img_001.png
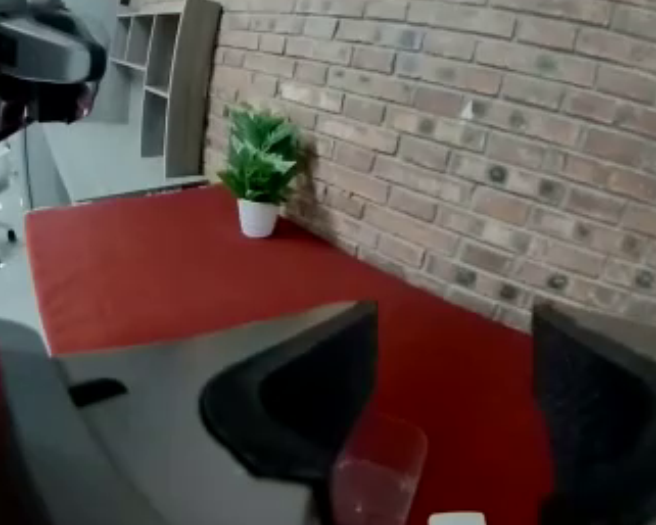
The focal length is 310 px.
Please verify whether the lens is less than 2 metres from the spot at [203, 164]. Yes.
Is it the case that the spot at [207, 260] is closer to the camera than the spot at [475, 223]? No.
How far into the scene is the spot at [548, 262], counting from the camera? Approximately 0.510 metres.
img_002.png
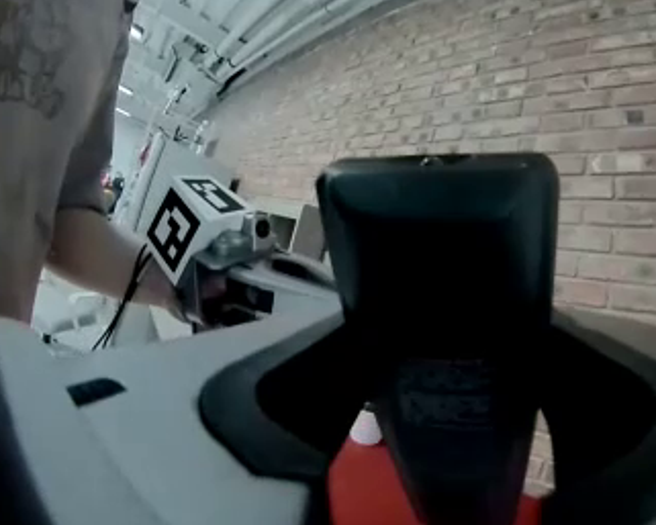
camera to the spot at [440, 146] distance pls Approximately 0.863 metres.
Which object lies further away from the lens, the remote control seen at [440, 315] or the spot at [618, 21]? The spot at [618, 21].
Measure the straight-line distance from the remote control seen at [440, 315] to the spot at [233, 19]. Approximately 3.502 metres.
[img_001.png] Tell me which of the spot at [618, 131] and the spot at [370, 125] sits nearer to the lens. The spot at [618, 131].
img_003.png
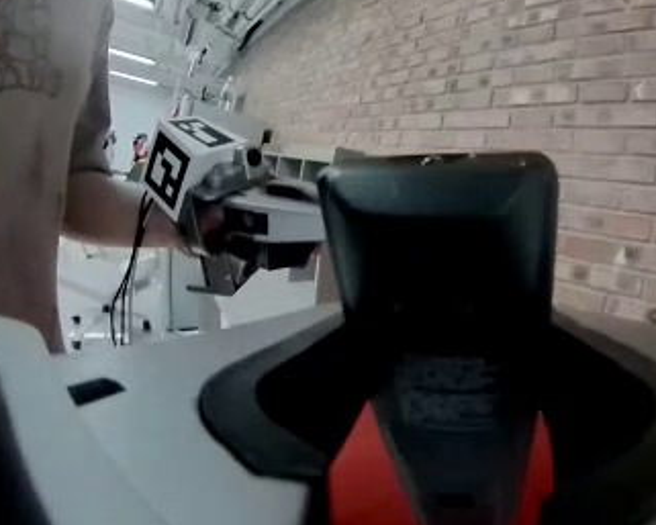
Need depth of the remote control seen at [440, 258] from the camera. Approximately 0.069 metres.
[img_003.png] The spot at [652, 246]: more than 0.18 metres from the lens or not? Yes.
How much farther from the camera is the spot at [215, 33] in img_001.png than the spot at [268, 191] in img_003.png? 0.628 metres.
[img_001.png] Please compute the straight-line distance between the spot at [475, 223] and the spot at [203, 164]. Approximately 1.025 metres.
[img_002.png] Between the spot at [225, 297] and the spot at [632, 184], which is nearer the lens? The spot at [225, 297].
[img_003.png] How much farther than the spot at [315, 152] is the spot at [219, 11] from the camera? Approximately 1.572 metres.
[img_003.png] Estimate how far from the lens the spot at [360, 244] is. Approximately 0.076 metres.
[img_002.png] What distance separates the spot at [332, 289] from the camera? Approximately 0.265 metres.
